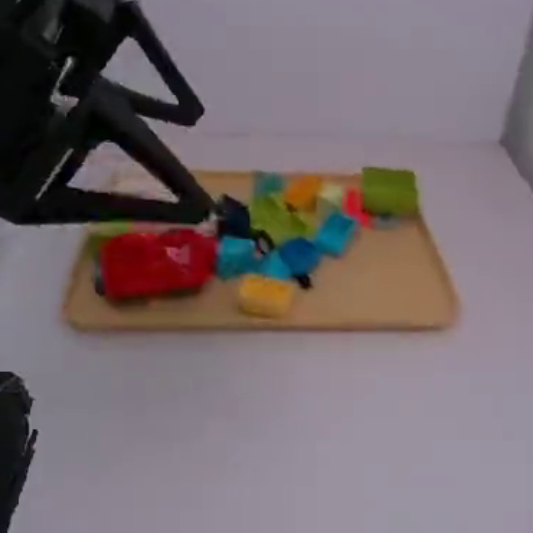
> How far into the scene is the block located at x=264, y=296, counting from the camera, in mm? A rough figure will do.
523
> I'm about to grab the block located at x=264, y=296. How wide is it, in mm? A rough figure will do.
49
